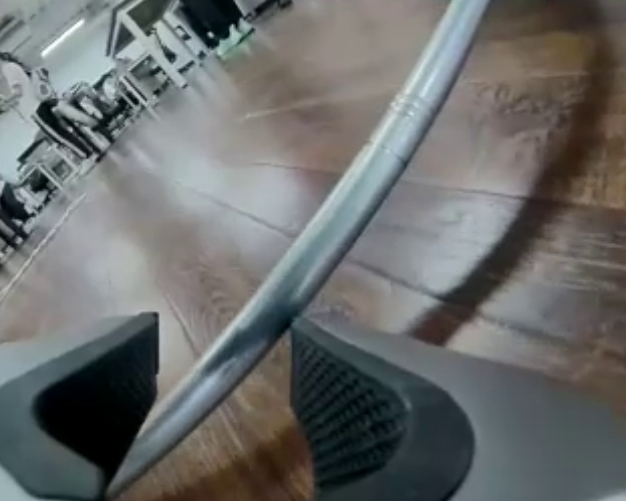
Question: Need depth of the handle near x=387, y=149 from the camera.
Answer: 4.5 inches.

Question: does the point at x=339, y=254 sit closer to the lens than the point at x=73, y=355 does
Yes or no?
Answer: No.

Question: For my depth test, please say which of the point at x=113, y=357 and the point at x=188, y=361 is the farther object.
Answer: The point at x=188, y=361.

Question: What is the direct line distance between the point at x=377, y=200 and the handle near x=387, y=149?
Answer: 0.8 inches.

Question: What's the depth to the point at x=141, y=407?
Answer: 3.9 inches.

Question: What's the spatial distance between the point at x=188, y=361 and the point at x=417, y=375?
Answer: 6.5 inches.

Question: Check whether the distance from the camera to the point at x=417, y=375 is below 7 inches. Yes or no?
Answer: Yes.

